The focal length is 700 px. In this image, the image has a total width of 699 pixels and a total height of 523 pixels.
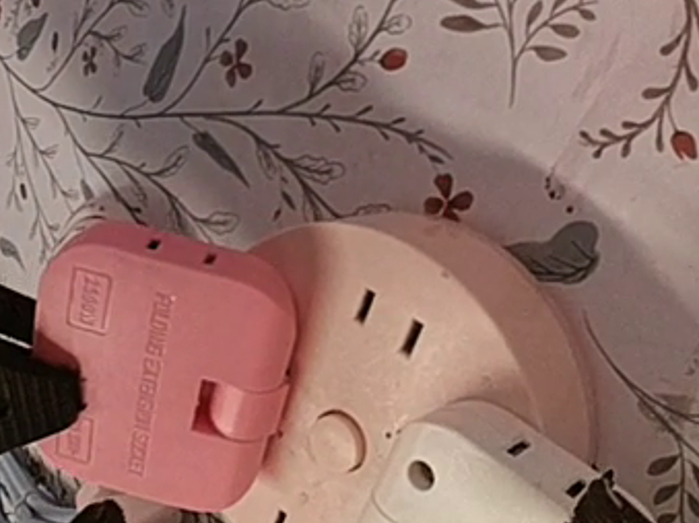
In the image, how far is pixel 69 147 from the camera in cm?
27.0

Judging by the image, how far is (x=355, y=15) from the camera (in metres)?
0.176

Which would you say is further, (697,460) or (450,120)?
(450,120)

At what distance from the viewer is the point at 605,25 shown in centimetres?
13.7

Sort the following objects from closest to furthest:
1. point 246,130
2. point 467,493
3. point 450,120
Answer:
point 467,493, point 450,120, point 246,130

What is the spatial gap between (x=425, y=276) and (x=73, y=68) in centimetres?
19.8

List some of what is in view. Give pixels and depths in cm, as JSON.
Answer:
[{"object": "round pink socket", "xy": [407, 309], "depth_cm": 13.9}]

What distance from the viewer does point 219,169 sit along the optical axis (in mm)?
214

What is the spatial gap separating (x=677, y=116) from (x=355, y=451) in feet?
0.317

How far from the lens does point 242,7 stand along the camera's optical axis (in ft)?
0.661

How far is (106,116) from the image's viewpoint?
9.90 inches

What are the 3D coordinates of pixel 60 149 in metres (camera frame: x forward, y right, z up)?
(0.274, -0.121, 0.045)

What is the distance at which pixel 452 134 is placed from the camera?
16.3cm

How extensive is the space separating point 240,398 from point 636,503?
0.299 ft

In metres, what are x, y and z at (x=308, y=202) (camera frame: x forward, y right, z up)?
(0.193, -0.011, 0.016)

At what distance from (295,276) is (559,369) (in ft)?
0.199

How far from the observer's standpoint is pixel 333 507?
0.504 ft

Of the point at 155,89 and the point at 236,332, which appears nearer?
the point at 236,332
